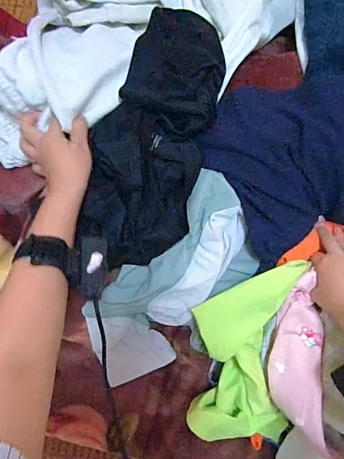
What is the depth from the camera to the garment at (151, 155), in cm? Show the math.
Edges: (179, 9), (118, 267)
Physical size across the line of sight ~ 34.1 cm
Size in pixels = sqrt((179 - 118)**2 + (267 - 9)**2) = 265 px
Focal length ~ 360 px
Depth = focal length * physical size / size in pixels = 360 * 34.1 / 265 = 46.3 cm
